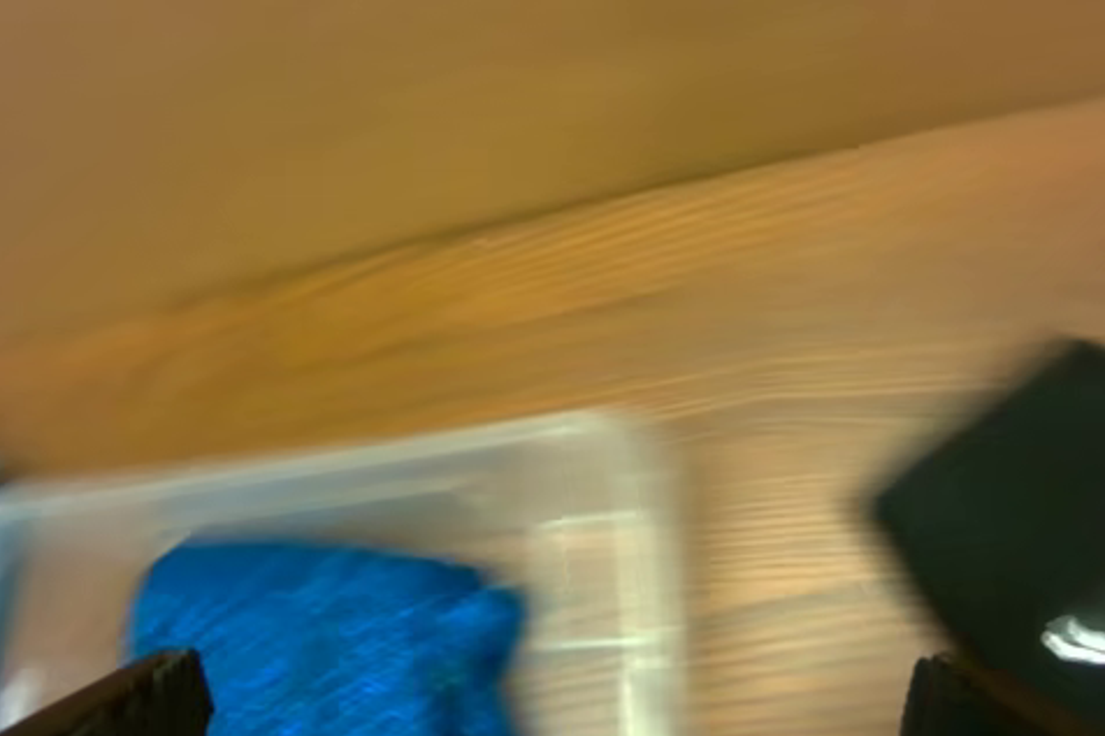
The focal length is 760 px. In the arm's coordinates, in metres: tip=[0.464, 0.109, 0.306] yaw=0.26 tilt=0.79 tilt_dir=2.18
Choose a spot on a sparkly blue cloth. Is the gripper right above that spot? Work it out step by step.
Sparkly blue cloth: at (354, 639)
Where the gripper would land: (758, 664)
Error right in the picture ≈ -0.199 m
Error up in the picture ≈ 0.010 m
Picture right, in the arm's axes = (cos(yaw), sin(yaw)) = (cos(0.26), sin(0.26)) = (0.966, 0.257)
Picture up, in the arm's axes = (-sin(yaw), cos(yaw)) = (-0.257, 0.966)
Move = error right × picture right + error up × picture up = -0.199 × (0.966, 0.257) + 0.010 × (-0.257, 0.966) = (-0.195, -0.041) m
Target = tip + move = (0.464, 0.109) + (-0.195, -0.041) = (0.269, 0.068) m
Length of the move = √((-0.195)² + (-0.041)²) = 0.199 m
Lined up (within 0.02 m)? 0.199 ≥ 0.02, so no
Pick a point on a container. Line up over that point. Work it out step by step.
Container: at (528, 498)
Where the gripper would land: (758, 664)
Error right in the picture ≈ -0.127 m
Error up in the picture ≈ 0.093 m
Picture right, in the arm's axes = (cos(yaw), sin(yaw)) = (cos(0.26), sin(0.26)) = (0.966, 0.257)
Picture up, in the arm's axes = (-sin(yaw), cos(yaw)) = (-0.257, 0.966)
Move = error right × picture right + error up × picture up = -0.127 × (0.966, 0.257) + 0.093 × (-0.257, 0.966) = (-0.147, 0.057) m
Target = tip + move = (0.464, 0.109) + (-0.147, 0.057) = (0.317, 0.166) m
Length of the move = √((-0.147)² + 0.057²) = 0.158 m
Lined up to begin with (within 0.02 m)? 0.158 ≥ 0.02, so no
